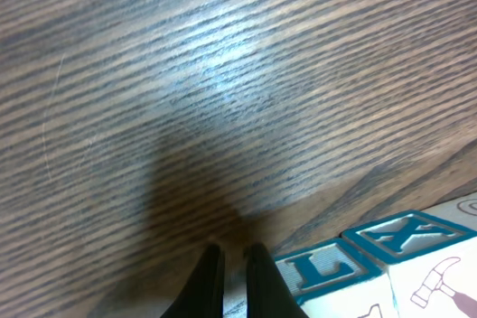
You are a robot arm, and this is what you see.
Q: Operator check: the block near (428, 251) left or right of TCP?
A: right
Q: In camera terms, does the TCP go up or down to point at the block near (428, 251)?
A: up
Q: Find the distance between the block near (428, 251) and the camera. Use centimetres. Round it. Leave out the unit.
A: 8
